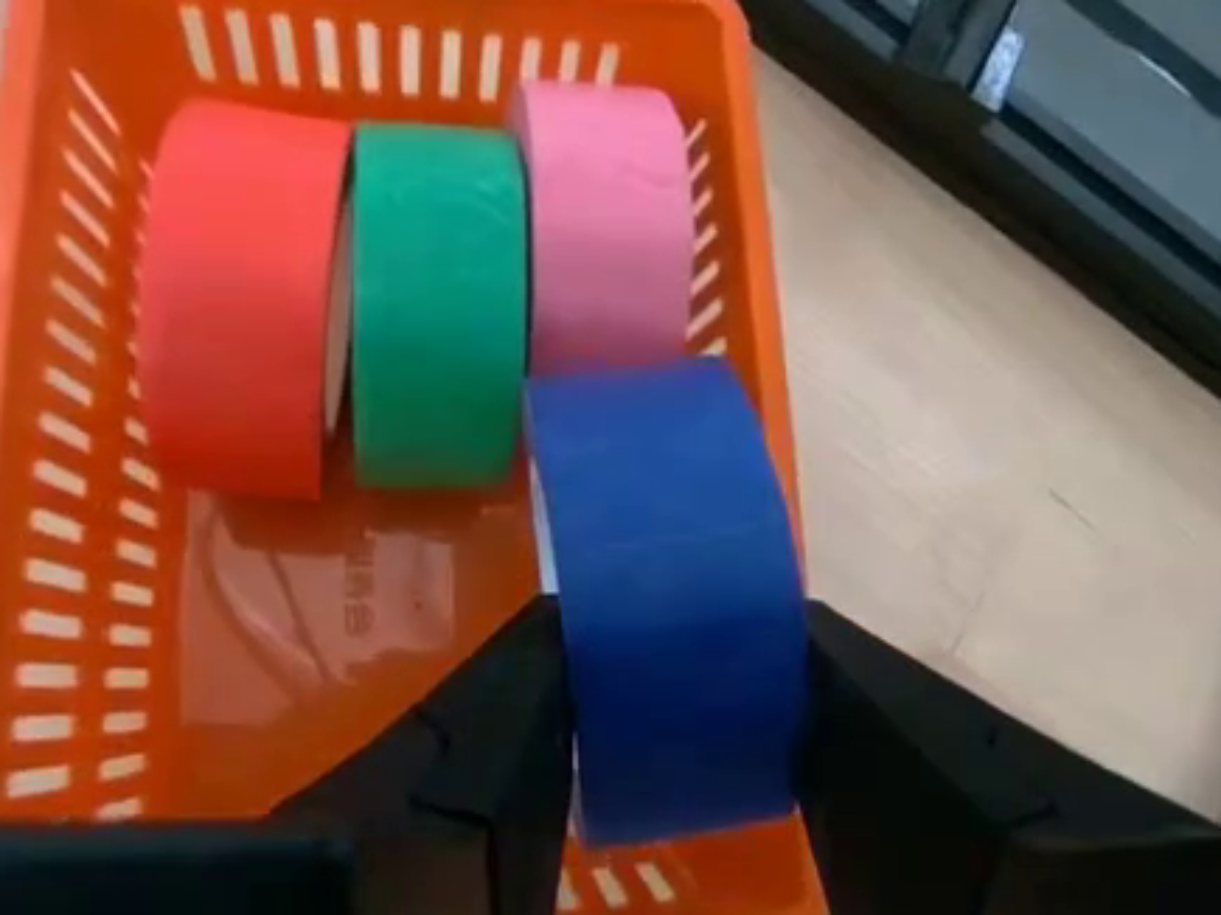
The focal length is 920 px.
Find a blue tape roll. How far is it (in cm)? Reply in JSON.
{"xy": [672, 540], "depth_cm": 9.2}
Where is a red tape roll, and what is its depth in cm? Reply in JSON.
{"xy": [242, 273], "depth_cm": 12.4}
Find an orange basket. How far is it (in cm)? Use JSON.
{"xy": [192, 638], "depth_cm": 16.6}
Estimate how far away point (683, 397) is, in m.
0.10
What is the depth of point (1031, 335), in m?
0.22
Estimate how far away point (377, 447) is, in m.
0.14
